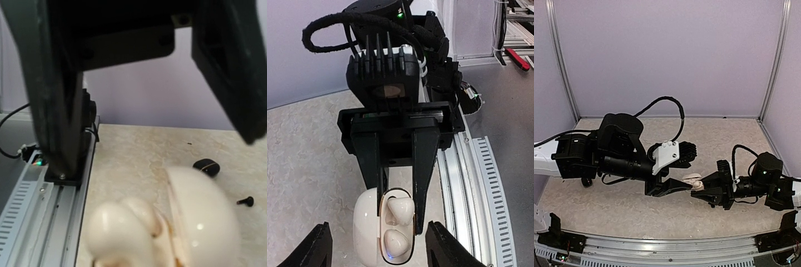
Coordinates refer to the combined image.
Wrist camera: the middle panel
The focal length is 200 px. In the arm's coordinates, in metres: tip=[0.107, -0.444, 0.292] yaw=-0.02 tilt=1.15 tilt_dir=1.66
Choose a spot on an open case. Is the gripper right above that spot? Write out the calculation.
Open case: pixel (364, 229)
Where the gripper would land: (385, 237)
Offset right in the image ≈ -0.010 m
Offset up in the image ≈ 0.004 m
Image right, in the arm's axes = (cos(yaw), sin(yaw)) = (cos(-0.02), sin(-0.02)) = (1.000, -0.020)
Image up, in the arm's axes = (-sin(yaw), cos(yaw)) = (0.020, 1.000)
Move = offset right × image right + offset up × image up = -0.010 × (1.000, -0.020) + 0.004 × (0.020, 1.000) = (-0.010, 0.004) m
New position = tip + move = (0.107, -0.444) + (-0.010, 0.004) = (0.097, -0.440) m
Distance to move = √((-0.010)² + 0.004²) = 0.011 m
Lined up (within 0.02 m)? 0.011 < 0.02, so yes
